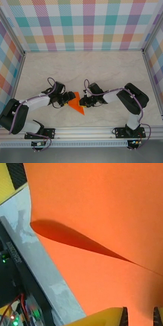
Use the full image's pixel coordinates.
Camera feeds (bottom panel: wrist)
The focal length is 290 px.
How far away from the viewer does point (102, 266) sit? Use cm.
11.7
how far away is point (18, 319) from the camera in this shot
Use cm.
41.6
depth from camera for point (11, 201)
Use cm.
29.9
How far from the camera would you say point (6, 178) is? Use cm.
14.6
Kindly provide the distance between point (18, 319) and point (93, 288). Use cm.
30.4
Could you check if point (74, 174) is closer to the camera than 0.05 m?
No
